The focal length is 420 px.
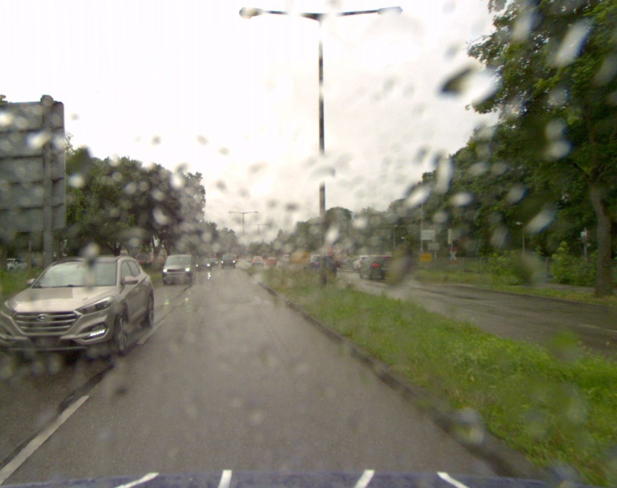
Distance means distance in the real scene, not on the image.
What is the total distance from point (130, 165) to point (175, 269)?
31.7 meters

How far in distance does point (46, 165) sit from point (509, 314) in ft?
48.5

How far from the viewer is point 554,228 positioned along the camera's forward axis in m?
41.9

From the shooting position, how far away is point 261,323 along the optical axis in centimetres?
1003

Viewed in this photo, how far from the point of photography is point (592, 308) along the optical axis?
1524 cm

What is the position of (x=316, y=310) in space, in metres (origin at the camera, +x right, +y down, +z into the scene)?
(0.07, 1.62, 10.34)

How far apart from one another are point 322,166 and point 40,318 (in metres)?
11.1

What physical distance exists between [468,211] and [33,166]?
48810 mm

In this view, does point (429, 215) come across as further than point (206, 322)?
Yes

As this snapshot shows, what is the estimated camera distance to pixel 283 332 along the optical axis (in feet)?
29.1

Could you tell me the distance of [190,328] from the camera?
9.47m

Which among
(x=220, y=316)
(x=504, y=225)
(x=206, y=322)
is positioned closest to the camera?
(x=206, y=322)

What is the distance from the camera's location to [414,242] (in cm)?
7220

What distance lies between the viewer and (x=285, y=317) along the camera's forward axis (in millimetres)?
11087

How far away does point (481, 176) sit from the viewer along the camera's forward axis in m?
50.4

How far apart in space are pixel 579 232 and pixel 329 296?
32.3 metres

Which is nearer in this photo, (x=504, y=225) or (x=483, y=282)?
(x=483, y=282)

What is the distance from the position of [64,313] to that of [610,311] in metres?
15.4

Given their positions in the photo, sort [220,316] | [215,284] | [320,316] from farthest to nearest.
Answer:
[215,284] > [220,316] > [320,316]

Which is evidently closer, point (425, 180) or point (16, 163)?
point (16, 163)

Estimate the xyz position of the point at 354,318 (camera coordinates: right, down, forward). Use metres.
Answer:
(0.82, 1.55, 8.95)

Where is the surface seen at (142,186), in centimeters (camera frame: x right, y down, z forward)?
(-2002, -683, 4729)

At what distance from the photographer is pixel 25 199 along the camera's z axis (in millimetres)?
12635
